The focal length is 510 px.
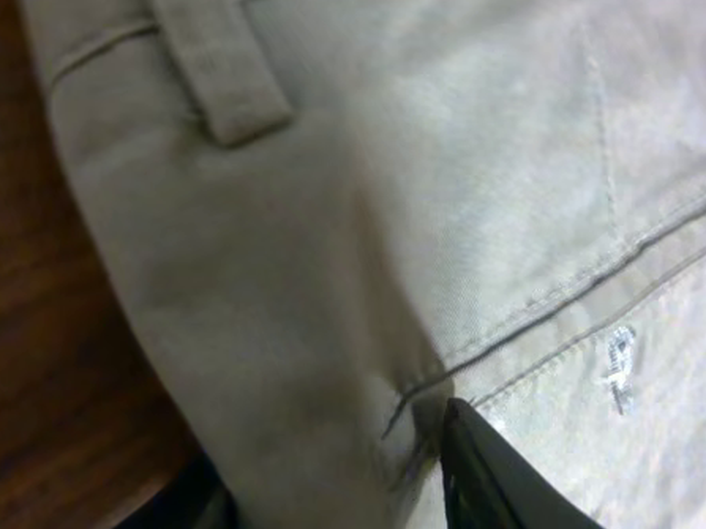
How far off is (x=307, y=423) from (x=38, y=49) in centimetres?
7.3

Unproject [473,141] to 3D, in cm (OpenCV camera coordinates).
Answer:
(2.5, -2.6, 10.7)

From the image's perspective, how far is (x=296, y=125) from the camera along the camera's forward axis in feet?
0.291

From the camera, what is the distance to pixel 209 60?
8.1cm

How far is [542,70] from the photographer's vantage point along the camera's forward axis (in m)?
0.117

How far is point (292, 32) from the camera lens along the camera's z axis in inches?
3.50

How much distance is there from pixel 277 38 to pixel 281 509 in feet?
0.259

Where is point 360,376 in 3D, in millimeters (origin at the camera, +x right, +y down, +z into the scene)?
(1, 20, 91)

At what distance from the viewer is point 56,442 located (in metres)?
0.082

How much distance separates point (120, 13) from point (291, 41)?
0.027 m

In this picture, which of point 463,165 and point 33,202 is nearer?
point 33,202

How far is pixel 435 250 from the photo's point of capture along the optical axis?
10.3 cm

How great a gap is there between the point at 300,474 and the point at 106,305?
43 millimetres

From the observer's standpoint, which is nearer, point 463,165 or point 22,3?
point 22,3

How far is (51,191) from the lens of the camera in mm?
81

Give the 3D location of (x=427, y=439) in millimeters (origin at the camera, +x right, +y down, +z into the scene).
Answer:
(14, 34, 99)

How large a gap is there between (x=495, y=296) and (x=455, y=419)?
34 mm

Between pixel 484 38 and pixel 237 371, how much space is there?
0.084 meters

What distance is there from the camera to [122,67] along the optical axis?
3.08 inches

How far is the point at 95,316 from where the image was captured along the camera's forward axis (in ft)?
0.280
